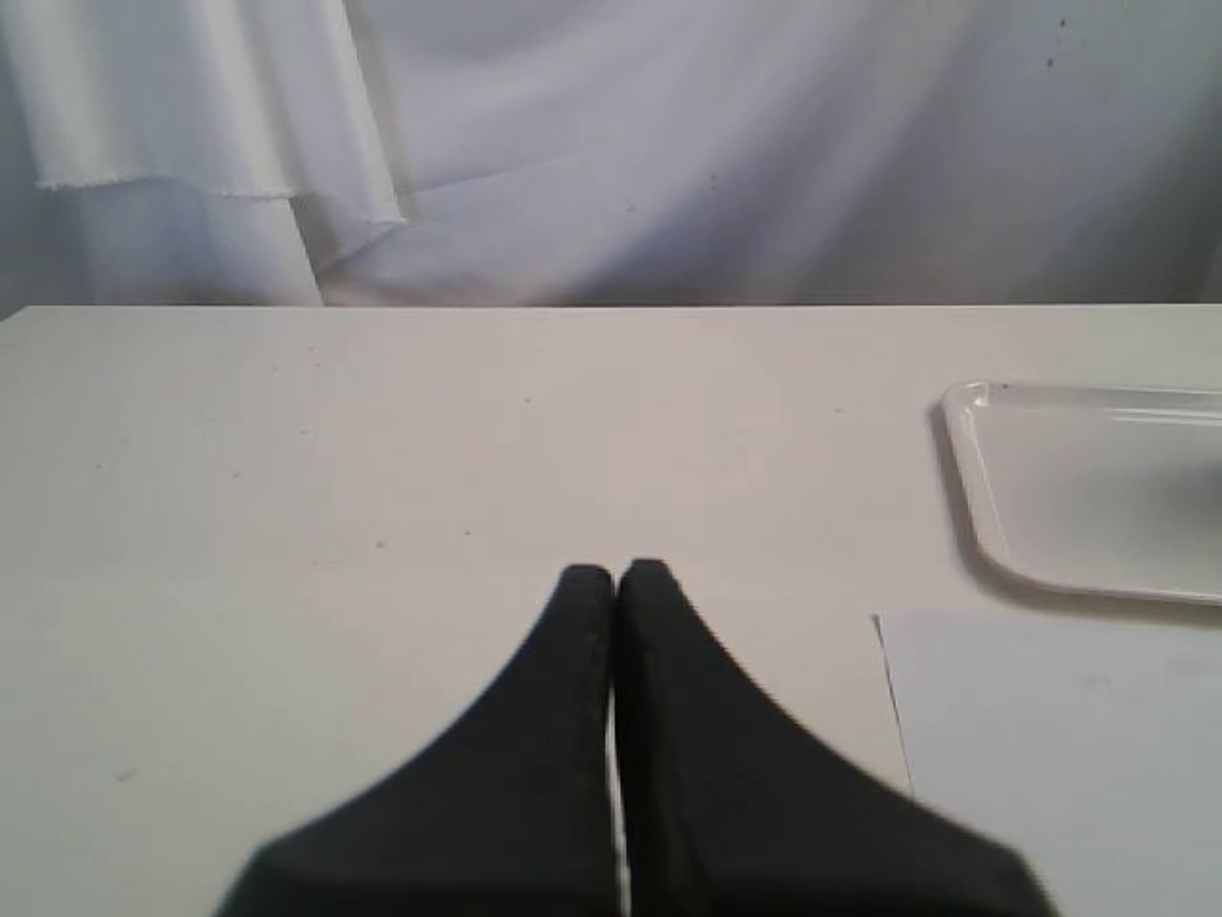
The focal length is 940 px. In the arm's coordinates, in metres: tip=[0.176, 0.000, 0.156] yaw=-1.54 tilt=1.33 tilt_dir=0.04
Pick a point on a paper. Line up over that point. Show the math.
Paper: pixel (1066, 736)
Where the gripper would land: below the picture
Error right in the picture: about 0.167 m
Error up in the picture: about 0.148 m
Picture right, in the arm's axes = (cos(yaw), sin(yaw)) = (cos(-1.54), sin(-1.54)) = (0.031, -1.000)
Picture up, in the arm's axes = (-sin(yaw), cos(yaw)) = (1.000, 0.031)
Move = error right * picture right + error up * picture up = 0.167 * (0.031, -1.000) + 0.148 * (1.000, 0.031) = (0.153, -0.162) m
Goal = tip + move = (0.176, 0.000) + (0.153, -0.162) = (0.329, -0.162) m
Distance to move = sqrt(0.153^2 + (-0.162)^2) = 0.223 m
Lined up before the move (within 0.02 m)? 0.223 >= 0.02, so no
